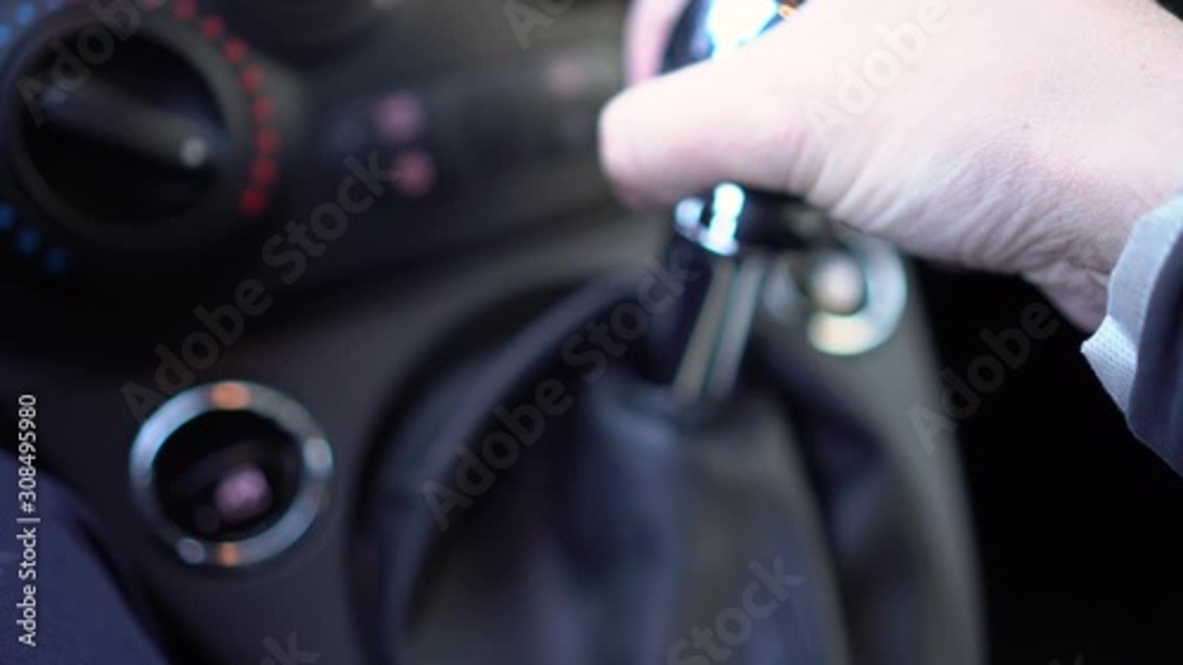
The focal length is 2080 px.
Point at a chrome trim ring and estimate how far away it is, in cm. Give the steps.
Pixel: (259, 408)
Edges: (131, 457), (330, 481)
Size in the image = sqrt((330 - 131)^2 + (481 - 457)^2) = 200 px
Actual size: about 4.4 cm
Depth = focal length * actual size / size in the image = 2080 * 4.4 / 200 = 45.8 cm
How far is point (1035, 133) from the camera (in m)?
0.42
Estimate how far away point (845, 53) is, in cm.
41.0
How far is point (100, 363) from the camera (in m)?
0.46
